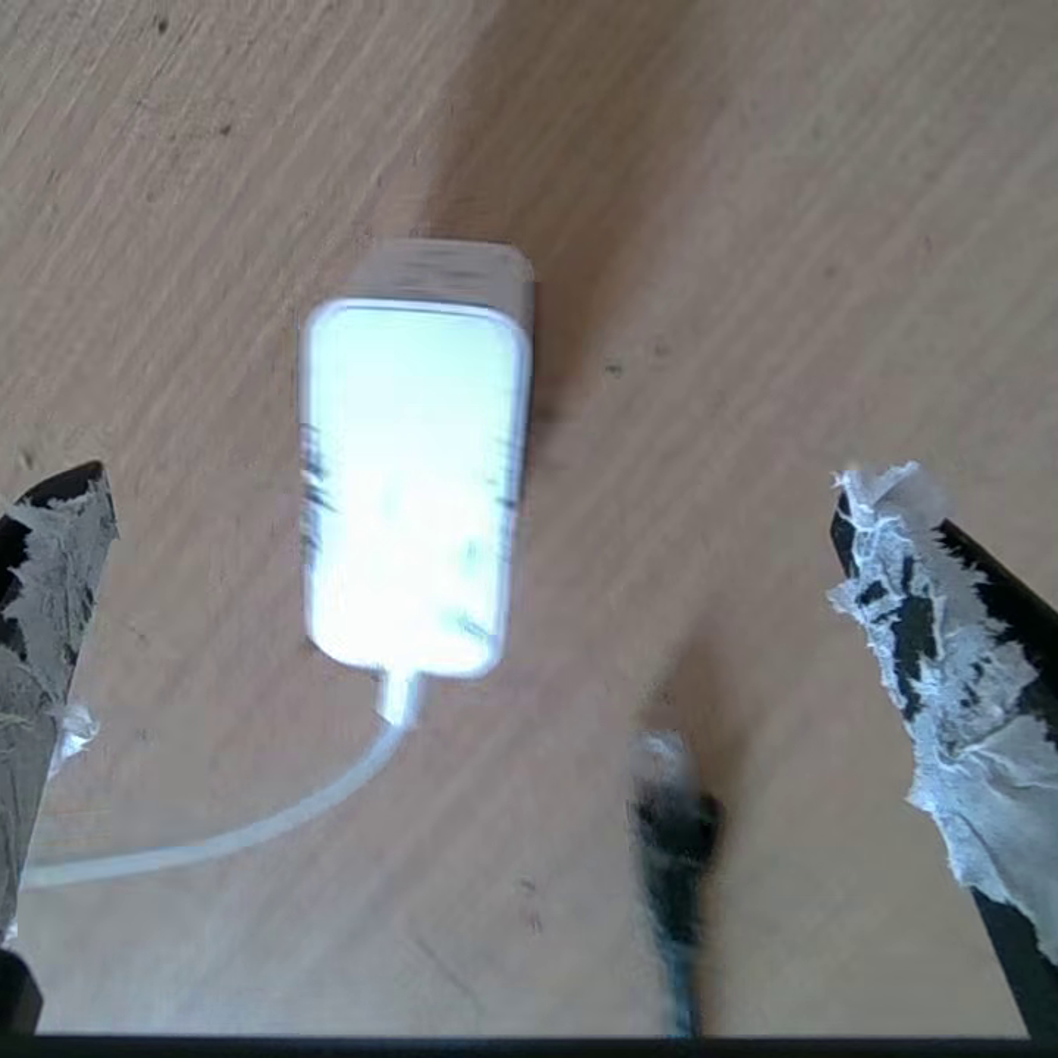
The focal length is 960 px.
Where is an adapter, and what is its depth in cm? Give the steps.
Pixel: (418, 485)
Edge pixels: (304, 451), (521, 461)
Apparent size = √((521 - 304)² + (461 - 451)²) = 217 px
Physical size ≈ 3.0 cm
Depth = focal length · physical size / apparent size = 960 · 3.0 / 217 = 13.3 cm
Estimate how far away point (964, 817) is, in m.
0.091
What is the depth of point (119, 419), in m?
0.197
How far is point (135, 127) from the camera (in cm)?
18.6
